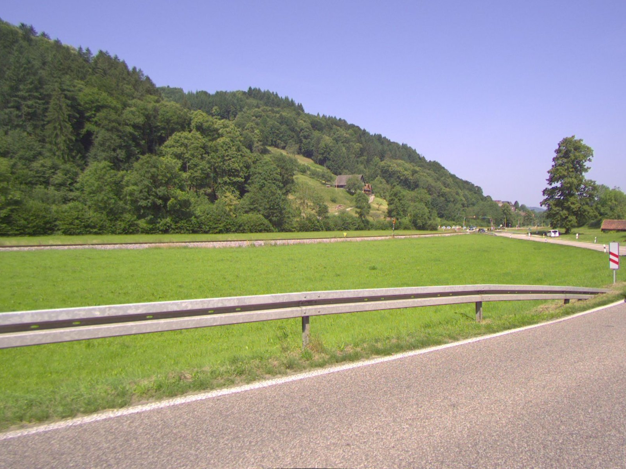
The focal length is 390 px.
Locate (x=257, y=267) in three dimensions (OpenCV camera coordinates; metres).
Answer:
(-4.44, 2.56, 30.73)

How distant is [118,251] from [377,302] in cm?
3796

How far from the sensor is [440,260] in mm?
39215

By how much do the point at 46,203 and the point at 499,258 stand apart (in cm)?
8048

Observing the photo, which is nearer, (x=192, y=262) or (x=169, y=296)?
(x=169, y=296)

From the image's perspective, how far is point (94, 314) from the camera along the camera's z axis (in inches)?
659

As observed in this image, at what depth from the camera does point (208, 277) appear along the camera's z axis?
2572 centimetres

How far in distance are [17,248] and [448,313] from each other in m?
44.1

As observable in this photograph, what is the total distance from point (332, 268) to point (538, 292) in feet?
73.2

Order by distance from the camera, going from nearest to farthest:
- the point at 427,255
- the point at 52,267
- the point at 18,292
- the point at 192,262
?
the point at 18,292 → the point at 52,267 → the point at 192,262 → the point at 427,255

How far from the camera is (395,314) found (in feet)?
54.3

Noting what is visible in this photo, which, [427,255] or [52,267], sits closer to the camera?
[52,267]

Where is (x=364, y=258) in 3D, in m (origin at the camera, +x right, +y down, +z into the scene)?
(5.32, 2.34, 39.44)

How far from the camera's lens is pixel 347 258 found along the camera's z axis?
37.9m

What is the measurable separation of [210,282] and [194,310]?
5919mm

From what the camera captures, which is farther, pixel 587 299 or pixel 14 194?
pixel 14 194

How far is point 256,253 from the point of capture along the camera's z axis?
41.9m

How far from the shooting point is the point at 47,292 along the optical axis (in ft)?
64.0

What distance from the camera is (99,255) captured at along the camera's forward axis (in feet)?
114

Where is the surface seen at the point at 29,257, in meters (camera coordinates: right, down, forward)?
(-23.65, 1.85, 32.10)

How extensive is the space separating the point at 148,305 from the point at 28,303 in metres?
5.26

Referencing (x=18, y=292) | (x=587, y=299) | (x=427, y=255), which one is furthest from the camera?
(x=427, y=255)

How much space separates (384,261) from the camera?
3641cm
